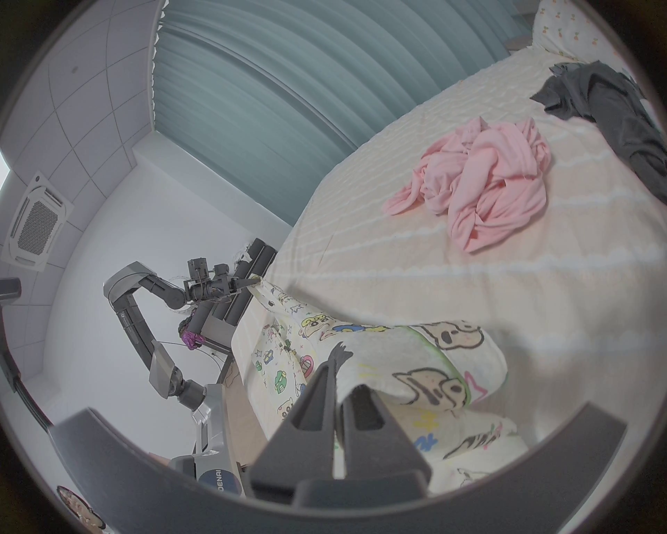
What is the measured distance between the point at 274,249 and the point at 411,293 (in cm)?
248.1

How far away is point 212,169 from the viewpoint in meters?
2.02

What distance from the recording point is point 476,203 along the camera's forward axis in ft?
0.56

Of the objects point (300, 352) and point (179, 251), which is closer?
point (300, 352)

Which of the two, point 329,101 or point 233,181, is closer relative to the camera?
point 329,101

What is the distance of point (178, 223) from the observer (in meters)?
1.91

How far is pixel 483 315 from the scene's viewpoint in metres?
0.14

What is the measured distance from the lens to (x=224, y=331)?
2085 millimetres

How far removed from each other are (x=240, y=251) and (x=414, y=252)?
2543 mm

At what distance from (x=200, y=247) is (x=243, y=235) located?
0.62 meters

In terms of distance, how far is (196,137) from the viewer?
1.56m

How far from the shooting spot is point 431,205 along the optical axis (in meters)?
0.24

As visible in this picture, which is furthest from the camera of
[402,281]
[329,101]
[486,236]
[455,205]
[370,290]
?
[329,101]

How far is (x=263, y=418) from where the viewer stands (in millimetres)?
318

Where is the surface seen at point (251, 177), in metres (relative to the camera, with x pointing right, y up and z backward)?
(-1.005, 1.109, -1.972)

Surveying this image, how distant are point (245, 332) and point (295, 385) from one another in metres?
0.60

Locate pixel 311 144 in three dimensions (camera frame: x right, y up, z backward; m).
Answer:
(-0.187, 1.079, -1.385)

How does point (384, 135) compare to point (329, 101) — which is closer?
point (384, 135)

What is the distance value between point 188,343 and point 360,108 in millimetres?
2818

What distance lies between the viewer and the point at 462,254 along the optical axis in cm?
19.6

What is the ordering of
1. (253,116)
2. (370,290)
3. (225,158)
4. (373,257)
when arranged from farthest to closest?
(225,158), (253,116), (373,257), (370,290)

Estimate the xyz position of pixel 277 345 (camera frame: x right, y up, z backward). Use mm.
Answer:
(-134, -190, -403)

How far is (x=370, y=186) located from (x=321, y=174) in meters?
1.29
